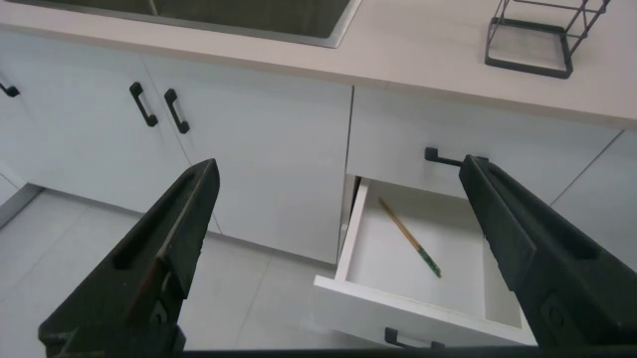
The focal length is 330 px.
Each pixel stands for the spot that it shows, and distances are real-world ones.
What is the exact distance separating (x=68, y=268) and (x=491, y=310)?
1.294m

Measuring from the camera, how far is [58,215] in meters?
1.237

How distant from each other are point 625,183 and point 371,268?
46.8 centimetres

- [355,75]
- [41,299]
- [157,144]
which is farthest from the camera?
[41,299]

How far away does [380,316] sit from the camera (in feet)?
1.796

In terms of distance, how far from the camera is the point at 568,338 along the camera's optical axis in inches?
2.90

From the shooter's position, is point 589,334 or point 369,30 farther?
point 369,30

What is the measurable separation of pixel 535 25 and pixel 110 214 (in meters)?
1.407

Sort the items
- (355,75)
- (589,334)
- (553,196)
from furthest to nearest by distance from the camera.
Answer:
(553,196)
(355,75)
(589,334)

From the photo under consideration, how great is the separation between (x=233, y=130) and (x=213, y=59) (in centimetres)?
16.8

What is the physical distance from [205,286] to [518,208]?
1119mm

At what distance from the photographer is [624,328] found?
6.1 centimetres

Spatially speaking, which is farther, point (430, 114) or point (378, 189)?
point (378, 189)

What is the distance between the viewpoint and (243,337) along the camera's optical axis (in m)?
0.984

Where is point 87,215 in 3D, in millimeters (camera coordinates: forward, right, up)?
(1235, -873, -130)

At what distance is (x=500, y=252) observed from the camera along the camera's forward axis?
0.102 metres

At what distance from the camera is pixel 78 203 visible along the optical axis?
1265 mm

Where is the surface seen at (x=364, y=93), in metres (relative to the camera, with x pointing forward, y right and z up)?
(0.510, 0.077, 0.137)

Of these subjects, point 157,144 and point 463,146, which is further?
point 157,144

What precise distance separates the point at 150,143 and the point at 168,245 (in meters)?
0.781

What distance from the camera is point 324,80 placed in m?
0.495

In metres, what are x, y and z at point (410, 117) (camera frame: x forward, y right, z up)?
(0.522, 0.153, 0.103)

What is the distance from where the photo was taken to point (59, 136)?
2.841 ft
